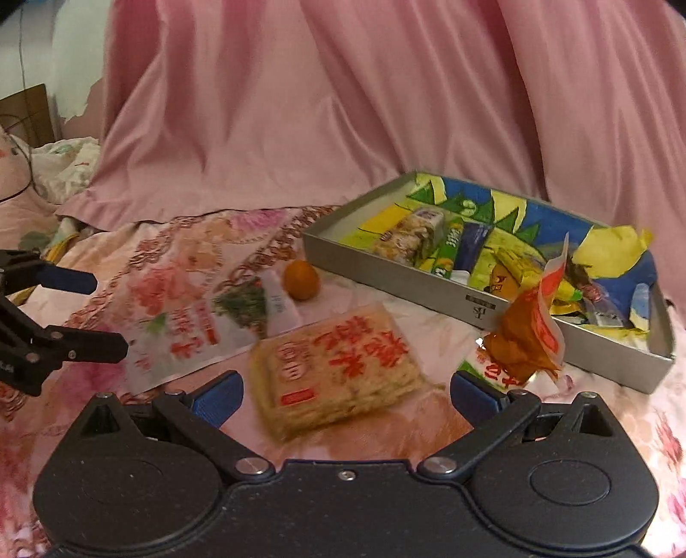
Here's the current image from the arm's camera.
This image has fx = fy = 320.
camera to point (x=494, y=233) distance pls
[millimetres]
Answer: That's 359mm.
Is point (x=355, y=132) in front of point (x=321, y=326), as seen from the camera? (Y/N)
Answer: N
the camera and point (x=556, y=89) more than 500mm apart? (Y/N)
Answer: N
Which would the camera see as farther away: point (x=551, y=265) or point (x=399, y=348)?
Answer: Point (x=399, y=348), by depth.
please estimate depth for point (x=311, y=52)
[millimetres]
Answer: I'd say 440mm.
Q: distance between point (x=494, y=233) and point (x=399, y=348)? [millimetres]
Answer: Estimated: 242mm.
